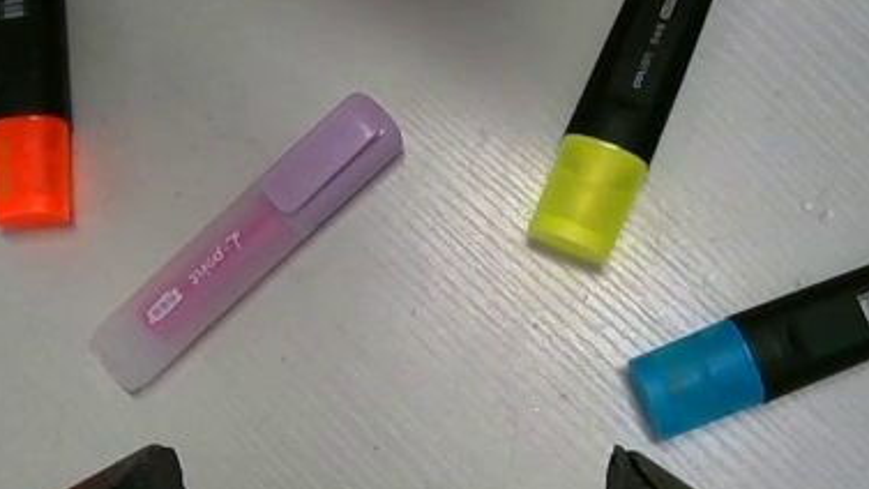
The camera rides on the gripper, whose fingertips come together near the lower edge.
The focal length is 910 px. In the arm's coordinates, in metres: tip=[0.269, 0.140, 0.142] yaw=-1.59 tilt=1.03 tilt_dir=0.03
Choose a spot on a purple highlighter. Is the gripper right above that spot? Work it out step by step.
Purple highlighter: at (353, 144)
Spot straight below the gripper: (442, 485)
Offset right in the picture: about -0.027 m
Offset up in the picture: about 0.104 m
Picture right, in the arm's axes = (cos(yaw), sin(yaw)) = (cos(-1.59), sin(-1.59)) = (-0.019, -1.000)
Picture up, in the arm's axes = (-sin(yaw), cos(yaw)) = (1.000, -0.019)
Move = offset right * picture right + offset up * picture up = -0.027 * (-0.019, -1.000) + 0.104 * (1.000, -0.019) = (0.105, 0.025) m
New position = tip + move = (0.269, 0.140) + (0.105, 0.025) = (0.374, 0.165) m
Distance to move = sqrt(0.105^2 + 0.025^2) = 0.108 m
Lined up (within 0.02 m)? 0.108 >= 0.02, so no
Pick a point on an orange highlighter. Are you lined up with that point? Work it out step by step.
Orange highlighter: at (26, 40)
Spot straight below the gripper: (442, 485)
Offset right in the picture: about -0.135 m
Offset up in the picture: about 0.140 m
Picture right, in the arm's axes = (cos(yaw), sin(yaw)) = (cos(-1.59), sin(-1.59)) = (-0.019, -1.000)
Picture up, in the arm's axes = (-sin(yaw), cos(yaw)) = (1.000, -0.019)
Move = offset right * picture right + offset up * picture up = -0.135 * (-0.019, -1.000) + 0.140 * (1.000, -0.019) = (0.143, 0.132) m
New position = tip + move = (0.269, 0.140) + (0.143, 0.132) = (0.412, 0.272) m
Distance to move = sqrt(0.143^2 + 0.132^2) = 0.195 m
Lined up (within 0.02 m)? 0.195 >= 0.02, so no
